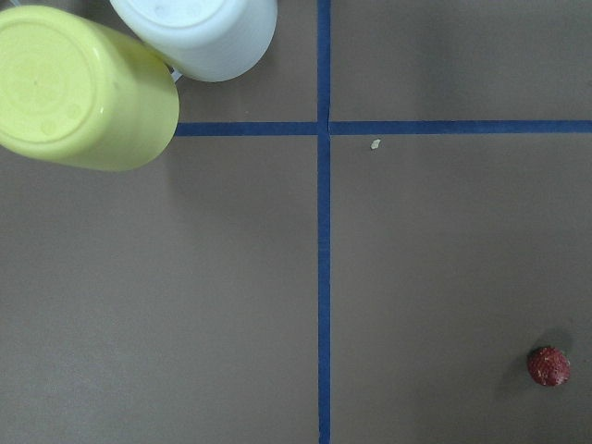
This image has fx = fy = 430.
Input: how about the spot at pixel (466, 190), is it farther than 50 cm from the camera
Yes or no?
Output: no
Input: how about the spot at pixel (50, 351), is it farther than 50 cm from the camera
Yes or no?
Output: no
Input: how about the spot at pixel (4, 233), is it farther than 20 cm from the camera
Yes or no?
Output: yes
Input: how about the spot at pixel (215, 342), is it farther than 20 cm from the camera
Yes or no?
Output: yes
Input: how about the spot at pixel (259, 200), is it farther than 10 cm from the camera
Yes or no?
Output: yes
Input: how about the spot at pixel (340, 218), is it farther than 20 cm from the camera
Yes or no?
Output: yes
